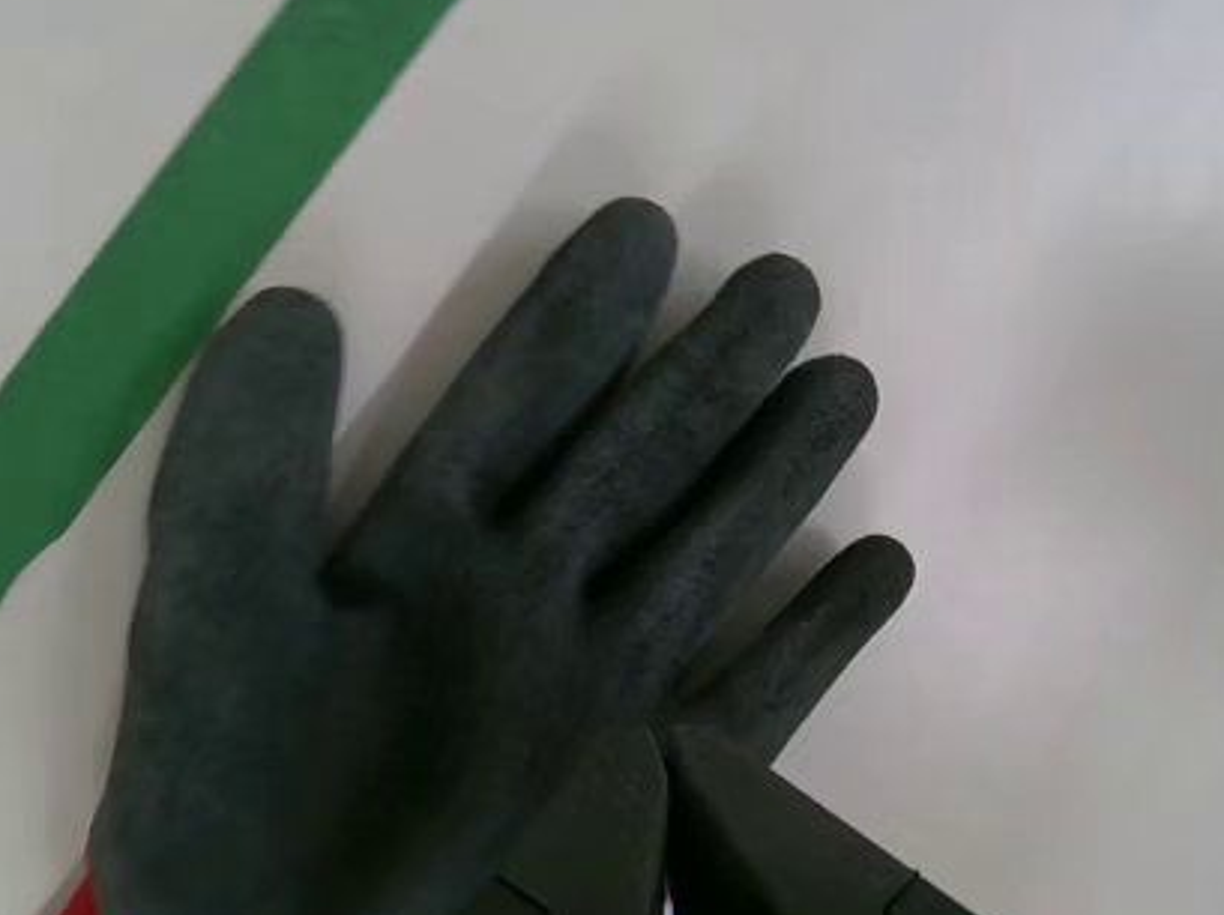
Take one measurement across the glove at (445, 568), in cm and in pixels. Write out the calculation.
Actual size ~ 14.8 cm
Edge pixels: (112, 763), (786, 369)
Apparent size = sqrt((786 - 112)**2 + (763 - 369)**2) = 781 px
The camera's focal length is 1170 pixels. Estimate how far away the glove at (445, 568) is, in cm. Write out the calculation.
Distance = focal length * actual size / apparent size = 1170 * 14.8 / 781 = 22.2 cm
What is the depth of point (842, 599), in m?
0.234
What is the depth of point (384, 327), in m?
0.234
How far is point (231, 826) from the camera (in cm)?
21.8
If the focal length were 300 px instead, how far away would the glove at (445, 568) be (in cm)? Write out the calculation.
Distance = focal length * actual size / apparent size = 300 * 14.8 / 781 = 5.7 cm
